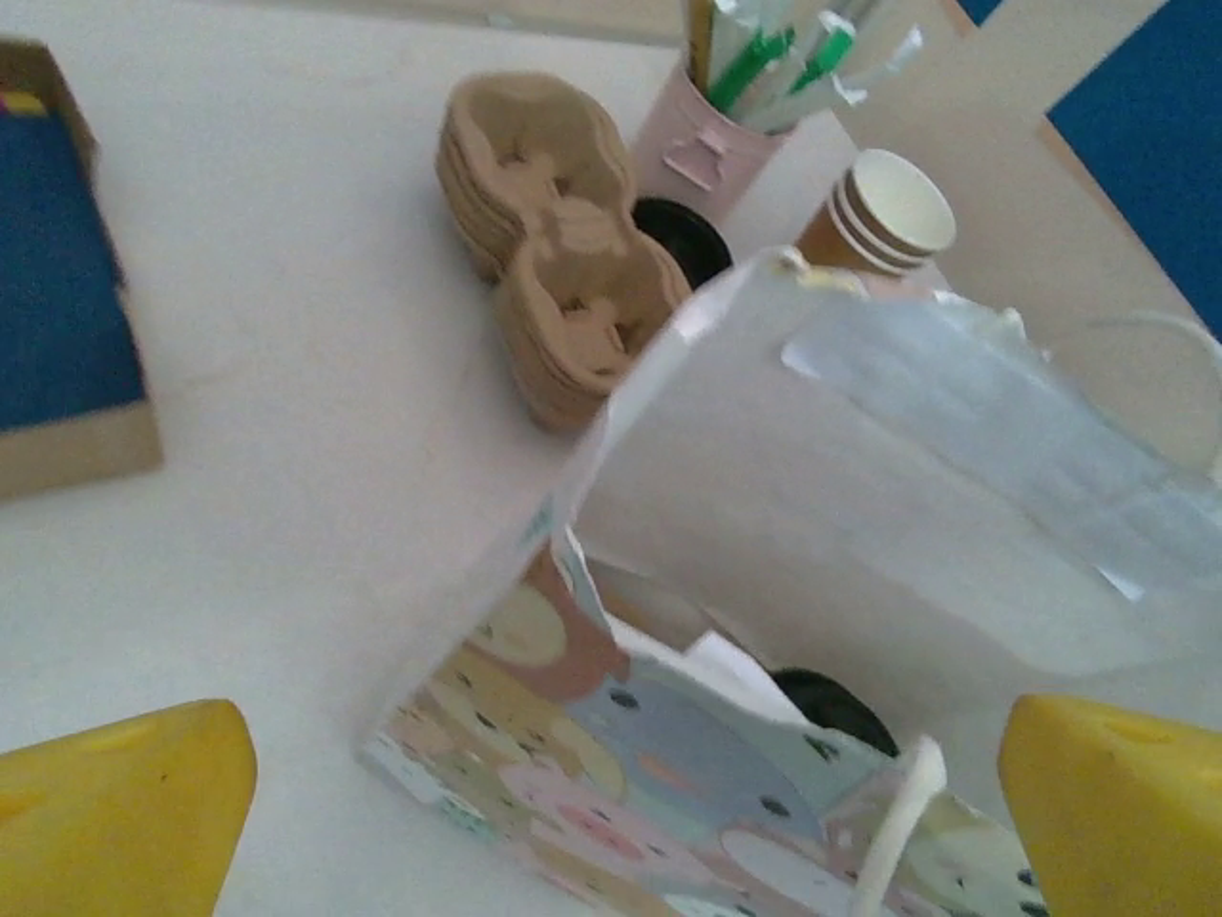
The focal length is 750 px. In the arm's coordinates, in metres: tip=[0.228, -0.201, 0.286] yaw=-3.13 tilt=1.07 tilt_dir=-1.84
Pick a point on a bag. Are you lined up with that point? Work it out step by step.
Bag: at (821, 482)
Spot straight below the gripper: (330, 864)
Offset right in the picture ≈ 0.127 m
Offset up in the picture ≈ 0.117 m
Picture right, in the arm's axes = (cos(yaw), sin(yaw)) = (cos(-3.13), sin(-3.13)) = (-1.000, -0.012)
Picture up, in the arm's axes = (-sin(yaw), cos(yaw)) = (0.012, -1.000)
Move = offset right · picture right + offset up · picture up = 0.127 · (-1.000, -0.012) + 0.117 · (0.012, -1.000) = (-0.126, -0.119) m
Goal = tip + move = (0.228, -0.201) + (-0.126, -0.119) = (0.102, -0.320) m
Distance to move = √((-0.126)² + (-0.119)²) = 0.173 m
Lined up (within 0.02 m)? 0.173 ≥ 0.02, so no
